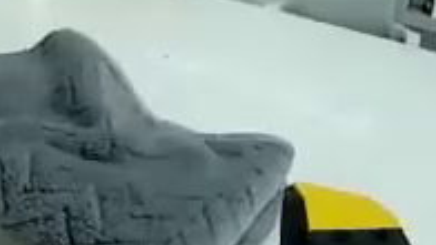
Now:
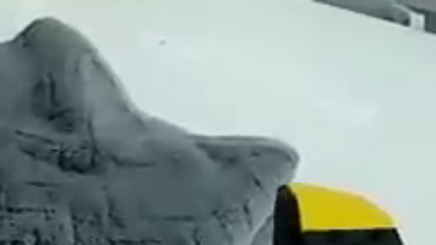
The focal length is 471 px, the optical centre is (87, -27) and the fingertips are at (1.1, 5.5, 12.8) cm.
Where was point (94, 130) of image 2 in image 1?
[111, 126]
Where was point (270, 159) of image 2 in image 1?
[270, 152]
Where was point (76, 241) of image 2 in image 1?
[102, 216]
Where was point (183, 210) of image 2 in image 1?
[193, 192]
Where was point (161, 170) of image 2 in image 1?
[172, 162]
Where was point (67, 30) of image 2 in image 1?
[84, 39]
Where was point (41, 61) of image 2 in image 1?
[60, 66]
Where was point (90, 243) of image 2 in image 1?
[114, 218]
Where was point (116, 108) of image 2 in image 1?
[130, 109]
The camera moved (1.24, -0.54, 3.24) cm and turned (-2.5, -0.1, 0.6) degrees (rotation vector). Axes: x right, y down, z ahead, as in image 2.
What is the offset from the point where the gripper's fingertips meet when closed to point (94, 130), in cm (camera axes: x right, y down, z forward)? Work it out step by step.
In image 1: (111, 126)
Lens distortion: small
With the camera's turn undone = (111, 126) rotated by (2.5, 0.1, -0.6) degrees = (113, 103)
Shift in y = 103 - 130 = -27 px
Pixels from centre = 103 - (-27) = 130 px
Depth = (focal length * move down - pixels from centre * move ahead) / shift = (471 * (-0.54) - 130 * 3.24) / (-27) = (-254.34 - 421.2) / (-27) = -675.54 / (-27) = 25.0 cm
Right of the camera ~ 0.4 cm
Down from the camera ~ 8.7 cm
From the fingertips = (right, down, depth) - fingertips = (0.4, 8.7, 25.0) - (1.1, 5.5, 12.8) = (-0.7, 3.2, 12.2) cm
Between the fingers? no
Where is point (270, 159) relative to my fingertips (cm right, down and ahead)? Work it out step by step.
In image 1: (270, 152)
Lens distortion: significant, but it mostly cancels in the depth
With the camera's turn undone = (270, 152) rotated by (2.5, 0.1, -0.6) degrees = (270, 127)
Shift in y = 127 - 159 = -32 px
Pixels from centre = 127 - (-27) = 154 px
Depth = (focal length * move down - pixels from centre * move ahead) / shift = (471 * (-0.54) - 154 * 3.24) / (-32) = (-254.34 - 498.96) / (-32) = -753.3 / (-32) = 23.5 cm
Right of the camera ~ 10.3 cm
Down from the camera ~ 10.4 cm
From the fingertips = (right, down, depth) - fingertips = (10.3, 10.4, 23.5) - (1.1, 5.5, 12.8) = (9.2, 4.9, 10.7) cm
Between the fingers? no
